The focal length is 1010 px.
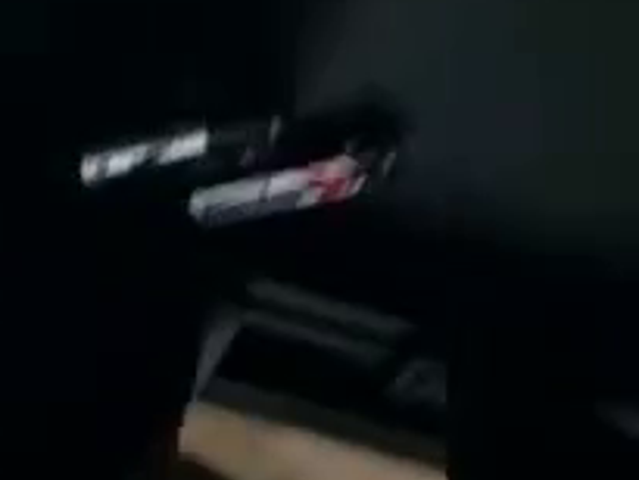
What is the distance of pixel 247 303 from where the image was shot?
0.212 meters

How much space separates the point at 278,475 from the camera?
13.90 inches

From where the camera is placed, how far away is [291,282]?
0.687 feet

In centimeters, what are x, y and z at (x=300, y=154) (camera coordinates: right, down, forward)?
(-0.4, -1.6, 19.1)

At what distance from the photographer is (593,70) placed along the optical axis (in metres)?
0.165

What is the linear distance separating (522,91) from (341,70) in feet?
0.099

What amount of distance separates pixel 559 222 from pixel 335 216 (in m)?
0.043

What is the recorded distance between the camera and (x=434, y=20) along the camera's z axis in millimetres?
161

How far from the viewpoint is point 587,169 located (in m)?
0.185

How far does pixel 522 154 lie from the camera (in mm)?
185

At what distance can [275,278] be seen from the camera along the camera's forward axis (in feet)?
0.686

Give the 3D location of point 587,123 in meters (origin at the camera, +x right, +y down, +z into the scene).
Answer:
(0.044, -0.020, 0.175)

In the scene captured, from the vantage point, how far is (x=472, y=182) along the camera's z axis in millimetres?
194

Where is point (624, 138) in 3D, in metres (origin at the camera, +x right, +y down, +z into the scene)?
(0.051, -0.017, 0.177)
